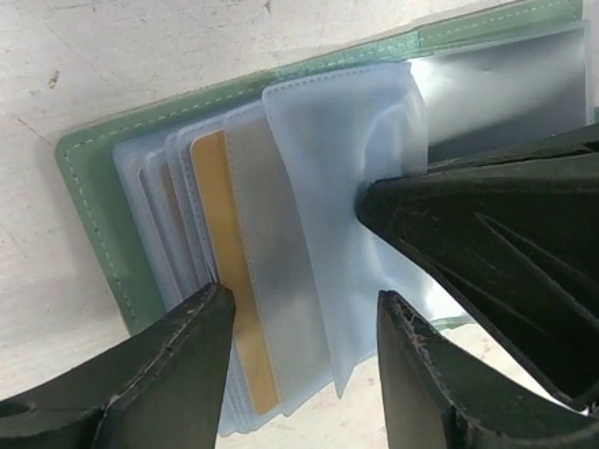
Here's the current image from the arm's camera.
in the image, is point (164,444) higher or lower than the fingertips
Lower
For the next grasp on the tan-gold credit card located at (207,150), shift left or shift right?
Left
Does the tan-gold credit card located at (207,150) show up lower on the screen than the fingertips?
No
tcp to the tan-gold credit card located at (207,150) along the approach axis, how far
1 inch
